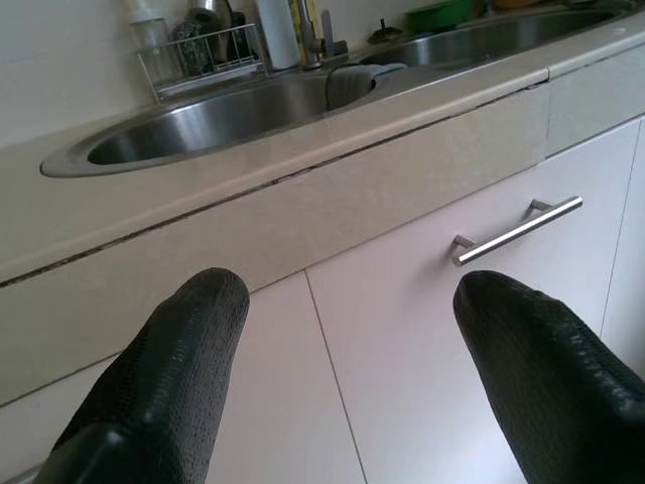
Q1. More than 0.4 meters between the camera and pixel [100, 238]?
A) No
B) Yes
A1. A

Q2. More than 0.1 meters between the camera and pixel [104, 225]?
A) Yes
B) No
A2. A

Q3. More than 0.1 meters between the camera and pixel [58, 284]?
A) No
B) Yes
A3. B

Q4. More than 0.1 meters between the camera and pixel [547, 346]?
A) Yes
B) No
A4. B

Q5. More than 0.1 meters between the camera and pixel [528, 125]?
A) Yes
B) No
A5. A

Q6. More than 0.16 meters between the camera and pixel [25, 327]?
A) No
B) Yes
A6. B

